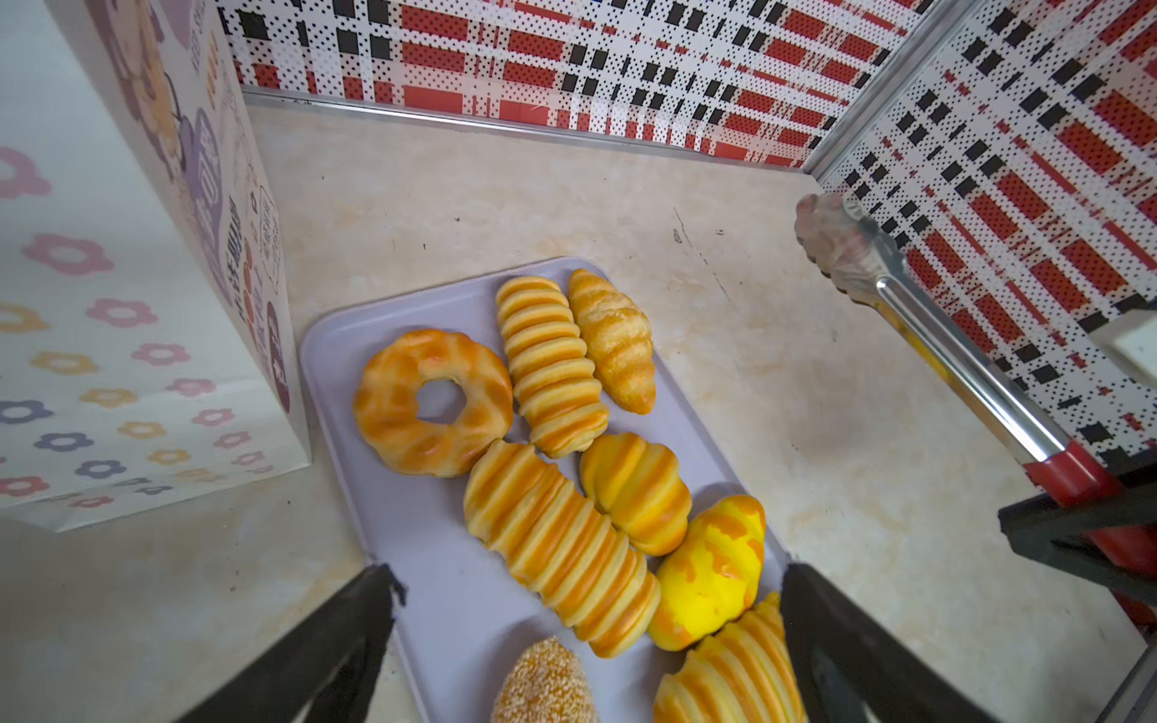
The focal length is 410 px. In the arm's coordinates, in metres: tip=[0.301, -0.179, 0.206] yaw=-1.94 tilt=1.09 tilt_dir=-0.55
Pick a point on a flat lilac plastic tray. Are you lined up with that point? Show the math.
Flat lilac plastic tray: at (432, 549)
Where the gripper would land, going straight down: (479, 632)
Gap right in the picture: about -0.035 m
Gap up in the picture: about 0.041 m
Picture right, in the arm's axes = (cos(yaw), sin(yaw)) = (cos(-1.94), sin(-1.94)) = (-0.361, -0.933)
Picture up, in the arm's axes = (-sin(yaw), cos(yaw)) = (0.933, -0.361)
Move = gap right * picture right + gap up * picture up = -0.035 * (-0.361, -0.933) + 0.041 * (0.933, -0.361) = (0.051, 0.018) m
New position = tip + move = (0.301, -0.179) + (0.051, 0.018) = (0.352, -0.161) m
Distance to move = sqrt(0.051^2 + 0.018^2) = 0.054 m
Lined up (within 0.02 m)? 0.054 >= 0.02, so no
